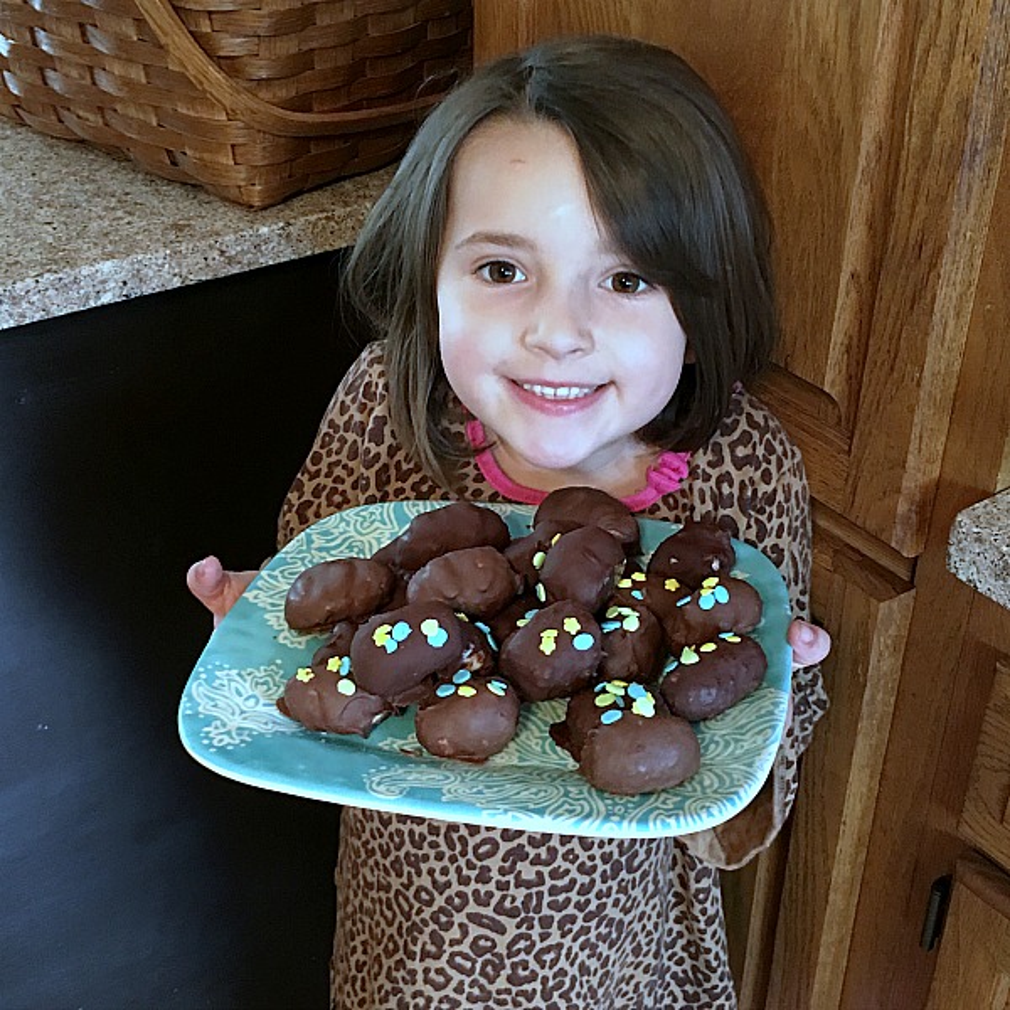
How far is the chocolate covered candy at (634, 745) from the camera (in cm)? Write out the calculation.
Edge pixels: (552, 738), (697, 738)
True size ~ 9.0 cm
Apparent size = 697 - 552 = 145 px
Focal length ~ 1340 px
Depth = focal length * true size / apparent size = 1340 * 9.0 / 145 = 83.2 cm
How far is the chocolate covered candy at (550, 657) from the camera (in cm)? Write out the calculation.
Edge pixels: (515, 688), (592, 615)
True size ~ 7.1 cm
Apparent size = sqrt((592 - 515)**2 + (688 - 615)**2) = 106 px
Depth = focal length * true size / apparent size = 1340 * 7.1 / 106 = 89.8 cm
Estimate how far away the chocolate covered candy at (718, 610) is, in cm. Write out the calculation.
Edge pixels: (663, 625), (760, 597)
True size ~ 7.0 cm
Apparent size = sqrt((760 - 663)**2 + (625 - 597)**2) = 101 px
Depth = focal length * true size / apparent size = 1340 * 7.0 / 101 = 92.9 cm
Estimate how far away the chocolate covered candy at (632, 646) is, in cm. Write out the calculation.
Edge pixels: (631, 601), (631, 681)
True size ~ 5.5 cm
Apparent size = 681 - 601 = 80 px
Depth = focal length * true size / apparent size = 1340 * 5.5 / 80 = 92.1 cm
